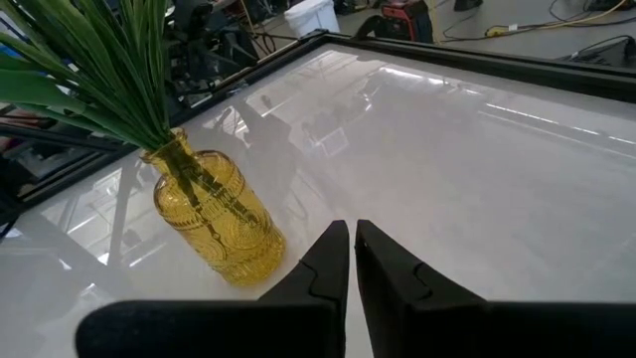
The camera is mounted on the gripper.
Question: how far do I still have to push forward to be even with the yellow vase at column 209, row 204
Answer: 4 inches.

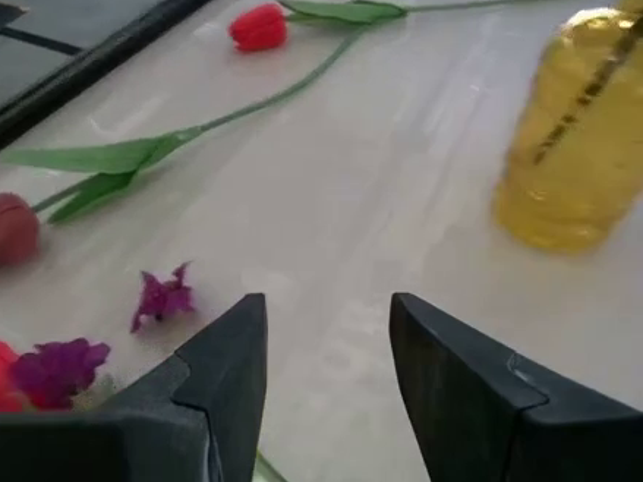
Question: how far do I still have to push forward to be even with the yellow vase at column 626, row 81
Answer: 4 inches.

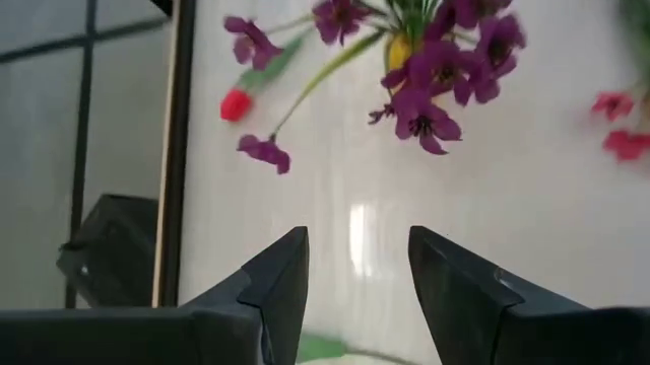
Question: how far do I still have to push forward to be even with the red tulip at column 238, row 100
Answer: 14 inches.

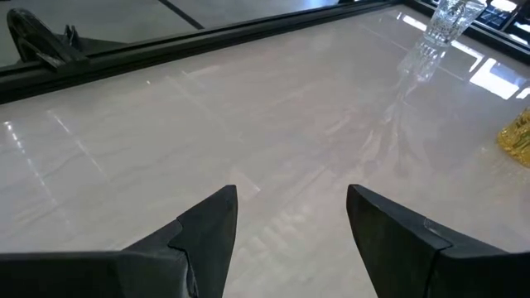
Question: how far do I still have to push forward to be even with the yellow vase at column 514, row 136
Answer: 8 inches.

